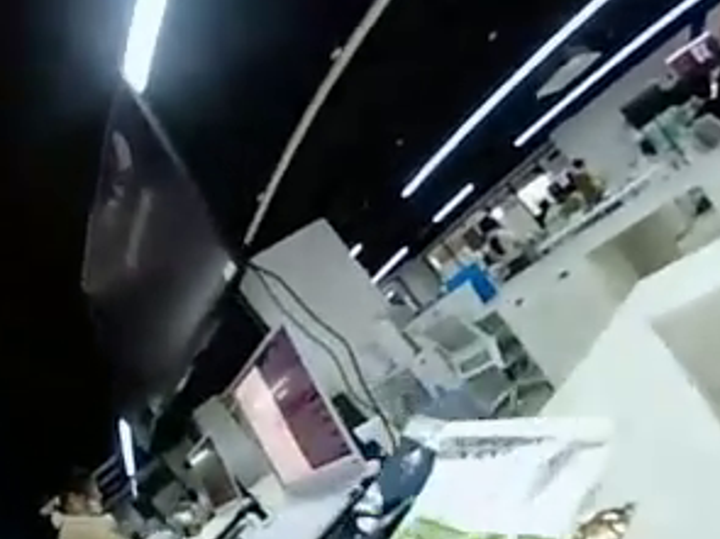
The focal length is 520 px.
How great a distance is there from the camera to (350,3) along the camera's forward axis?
2.778 meters

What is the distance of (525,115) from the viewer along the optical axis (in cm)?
545.2

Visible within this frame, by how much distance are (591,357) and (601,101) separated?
5166 mm

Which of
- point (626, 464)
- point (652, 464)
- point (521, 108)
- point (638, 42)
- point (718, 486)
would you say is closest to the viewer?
point (718, 486)

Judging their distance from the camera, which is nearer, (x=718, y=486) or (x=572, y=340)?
(x=718, y=486)

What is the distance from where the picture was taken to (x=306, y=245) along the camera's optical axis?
5.467m

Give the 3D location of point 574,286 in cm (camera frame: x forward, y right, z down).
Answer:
(264.2, 116.9, 6.8)

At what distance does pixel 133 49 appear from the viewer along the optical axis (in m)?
1.865

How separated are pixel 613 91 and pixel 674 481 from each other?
5.673 meters

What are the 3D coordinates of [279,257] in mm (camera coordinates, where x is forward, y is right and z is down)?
(5353, -845, -145)

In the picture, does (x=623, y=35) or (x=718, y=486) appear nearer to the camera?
(x=718, y=486)

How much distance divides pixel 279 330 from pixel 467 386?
3101 mm

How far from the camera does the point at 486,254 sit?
501.6cm

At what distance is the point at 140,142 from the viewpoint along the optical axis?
2.078 feet

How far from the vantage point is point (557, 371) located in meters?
2.930

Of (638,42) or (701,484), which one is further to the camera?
(638,42)

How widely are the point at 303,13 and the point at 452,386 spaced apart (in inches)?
110.18

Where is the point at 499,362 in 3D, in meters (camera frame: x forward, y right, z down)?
(3.436, 0.967, 0.639)

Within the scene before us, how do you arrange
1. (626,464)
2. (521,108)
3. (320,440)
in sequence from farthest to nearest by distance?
(521,108), (320,440), (626,464)

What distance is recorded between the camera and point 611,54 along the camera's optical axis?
4.841 meters

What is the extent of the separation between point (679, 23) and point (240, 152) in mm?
4626

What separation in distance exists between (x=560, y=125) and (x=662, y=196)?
3.261 meters

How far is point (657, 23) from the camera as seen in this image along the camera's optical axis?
442.3 centimetres
